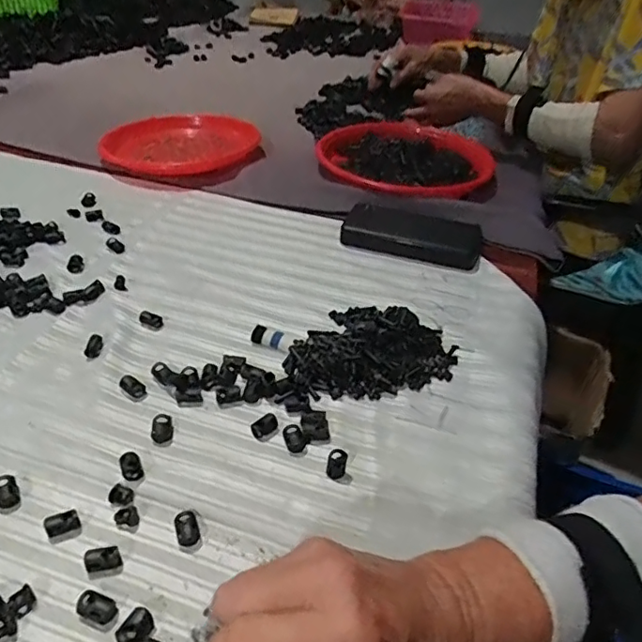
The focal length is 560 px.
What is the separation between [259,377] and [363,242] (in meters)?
0.241

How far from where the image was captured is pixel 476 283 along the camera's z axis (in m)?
0.563

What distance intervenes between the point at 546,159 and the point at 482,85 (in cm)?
12.0

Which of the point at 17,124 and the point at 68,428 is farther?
the point at 17,124

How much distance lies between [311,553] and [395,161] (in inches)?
23.31

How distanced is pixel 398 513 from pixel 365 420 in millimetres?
85

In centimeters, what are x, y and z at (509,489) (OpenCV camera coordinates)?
(12.9, 11.5, 38.3)

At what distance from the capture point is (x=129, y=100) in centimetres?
93.4

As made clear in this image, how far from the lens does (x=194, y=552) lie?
0.351m

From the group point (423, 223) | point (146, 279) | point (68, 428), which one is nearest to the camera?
point (68, 428)

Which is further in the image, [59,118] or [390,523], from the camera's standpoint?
[59,118]

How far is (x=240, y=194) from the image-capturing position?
0.710 metres

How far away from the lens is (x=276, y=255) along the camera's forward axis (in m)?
0.614

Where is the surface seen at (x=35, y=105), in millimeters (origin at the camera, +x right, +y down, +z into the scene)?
(-459, -346, 898)

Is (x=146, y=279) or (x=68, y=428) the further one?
(x=146, y=279)

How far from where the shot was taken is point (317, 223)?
25.98 inches

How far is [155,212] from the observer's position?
2.219ft

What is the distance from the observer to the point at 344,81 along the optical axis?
0.971 m

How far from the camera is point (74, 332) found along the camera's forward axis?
1.615 ft

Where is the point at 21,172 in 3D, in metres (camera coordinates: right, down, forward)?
(-0.393, -0.195, 0.734)

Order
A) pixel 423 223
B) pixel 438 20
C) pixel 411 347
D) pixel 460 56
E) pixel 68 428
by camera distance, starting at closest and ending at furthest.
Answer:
pixel 68 428 → pixel 411 347 → pixel 423 223 → pixel 460 56 → pixel 438 20

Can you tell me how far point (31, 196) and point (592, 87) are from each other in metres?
0.654

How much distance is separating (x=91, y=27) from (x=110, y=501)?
3.601 feet
